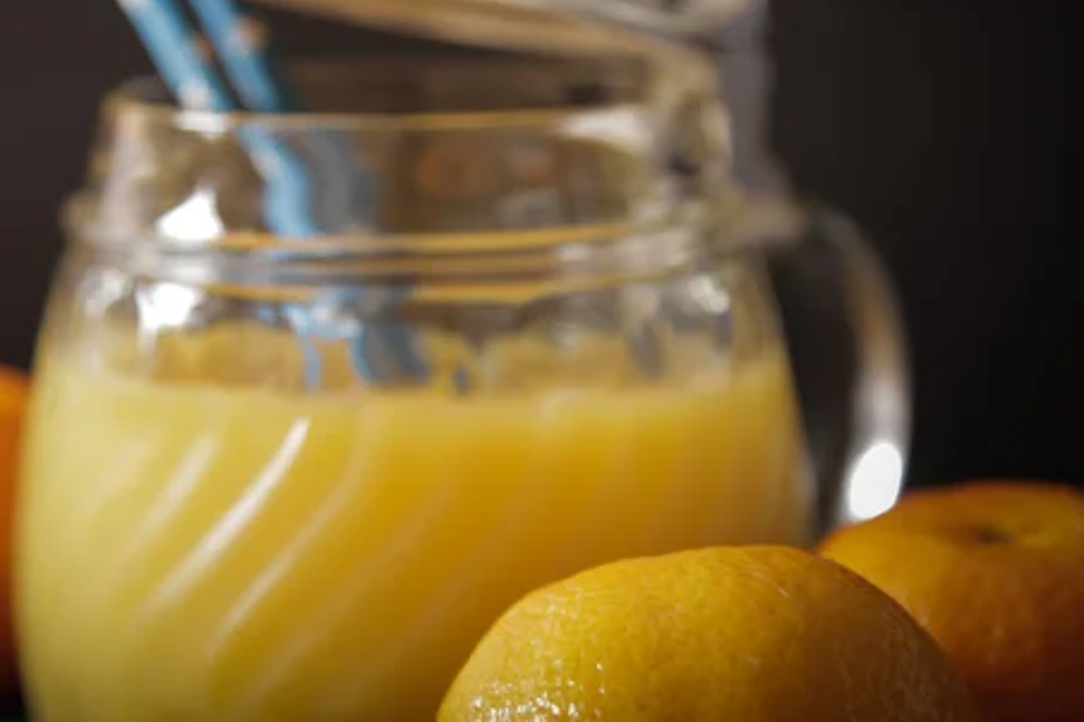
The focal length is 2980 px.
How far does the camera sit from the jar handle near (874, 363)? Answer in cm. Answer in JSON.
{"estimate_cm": 39.7}

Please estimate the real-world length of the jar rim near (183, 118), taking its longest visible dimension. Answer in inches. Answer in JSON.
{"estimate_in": 2.9}

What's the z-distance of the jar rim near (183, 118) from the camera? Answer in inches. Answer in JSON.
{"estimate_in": 13.3}

